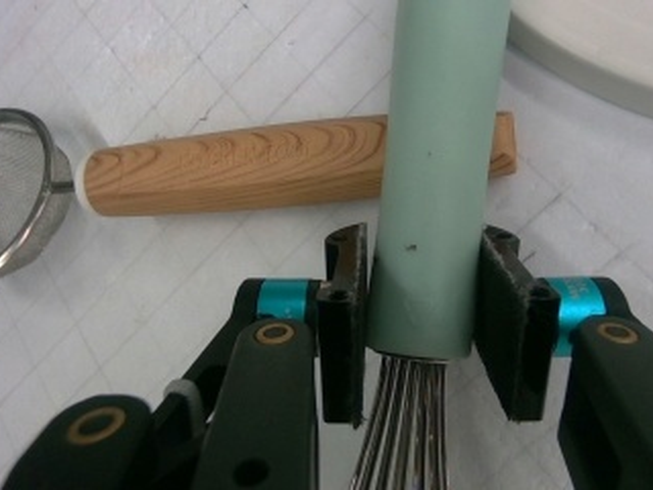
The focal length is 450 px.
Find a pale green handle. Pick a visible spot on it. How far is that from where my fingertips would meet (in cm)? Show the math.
Where the fingertips would meet: pixel (406, 270), depth ≈ 11.2 cm
Pale green handle: pixel (451, 31), depth ≈ 7.6 cm
Ahead = object depth − fingertip depth = 7.6 − 11.2 = -3.6 cm
Right of the fingertips ≈ 0.5 cm
Down from the fingertips ≈ -4.3 cm
Straight-line distance = √(ahead² + right² + down²) = √((-3.6)² + 0.5² + (-4.3)²) = 5.6 cm
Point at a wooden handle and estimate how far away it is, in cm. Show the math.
Location: (309, 162)
Opposite edges: (232, 132), (239, 209)
Size in the image = √((239 − 232)² + (209 − 132)²) = 77 px
Physical size ≈ 2.0 cm
Distance = focal length × physical size / size in the image = 450 × 2.0 / 77 = 11.7 cm
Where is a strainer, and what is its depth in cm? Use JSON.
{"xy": [7, 184], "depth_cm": 17.6}
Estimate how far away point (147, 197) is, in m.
0.122
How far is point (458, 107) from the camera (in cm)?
7.6
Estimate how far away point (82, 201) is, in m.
0.127
